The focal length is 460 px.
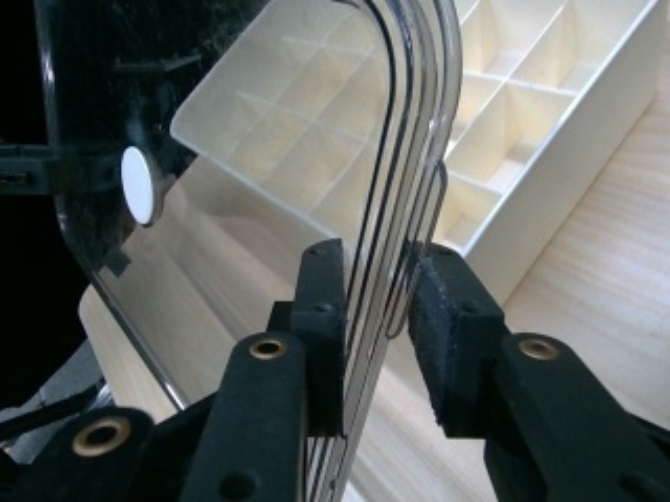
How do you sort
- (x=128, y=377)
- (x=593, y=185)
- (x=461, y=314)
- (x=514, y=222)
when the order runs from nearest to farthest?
(x=461, y=314), (x=514, y=222), (x=593, y=185), (x=128, y=377)

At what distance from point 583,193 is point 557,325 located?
0.072 meters

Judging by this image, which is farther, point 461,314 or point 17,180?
point 17,180

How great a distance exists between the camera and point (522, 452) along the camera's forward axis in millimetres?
63

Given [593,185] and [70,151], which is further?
[70,151]

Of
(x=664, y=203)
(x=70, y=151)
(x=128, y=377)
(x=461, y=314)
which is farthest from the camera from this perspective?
(x=128, y=377)

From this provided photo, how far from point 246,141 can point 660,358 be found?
0.659 ft

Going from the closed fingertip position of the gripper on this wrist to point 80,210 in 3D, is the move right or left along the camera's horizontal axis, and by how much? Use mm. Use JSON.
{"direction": "left", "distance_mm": 175}

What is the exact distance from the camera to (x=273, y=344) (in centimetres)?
7.3

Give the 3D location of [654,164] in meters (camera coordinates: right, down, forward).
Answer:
(0.167, -0.045, 0.235)

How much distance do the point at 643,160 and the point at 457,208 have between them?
0.324 feet

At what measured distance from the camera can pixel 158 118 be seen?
226mm

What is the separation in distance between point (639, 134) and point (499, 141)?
73mm

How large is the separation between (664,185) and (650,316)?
0.072 meters

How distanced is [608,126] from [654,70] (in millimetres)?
43

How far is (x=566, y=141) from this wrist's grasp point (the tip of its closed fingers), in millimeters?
133

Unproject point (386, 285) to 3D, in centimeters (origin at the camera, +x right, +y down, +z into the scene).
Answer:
(1.1, 0.7, 9.4)

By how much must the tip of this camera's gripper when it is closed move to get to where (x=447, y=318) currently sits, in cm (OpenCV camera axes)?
(1.0, 0.5, -3.5)

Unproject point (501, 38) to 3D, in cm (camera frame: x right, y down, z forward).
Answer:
(11.6, -14.8, 31.4)

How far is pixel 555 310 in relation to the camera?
227mm

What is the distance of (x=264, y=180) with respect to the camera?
0.602ft

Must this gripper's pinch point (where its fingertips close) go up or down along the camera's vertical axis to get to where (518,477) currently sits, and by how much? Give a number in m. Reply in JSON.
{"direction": "down", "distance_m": 0.026}

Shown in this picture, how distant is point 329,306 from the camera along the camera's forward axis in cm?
7.9

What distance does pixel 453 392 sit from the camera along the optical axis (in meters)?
0.077

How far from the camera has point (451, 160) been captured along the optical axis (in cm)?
24.9

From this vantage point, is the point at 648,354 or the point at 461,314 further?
the point at 648,354

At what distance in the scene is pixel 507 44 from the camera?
31.5 cm
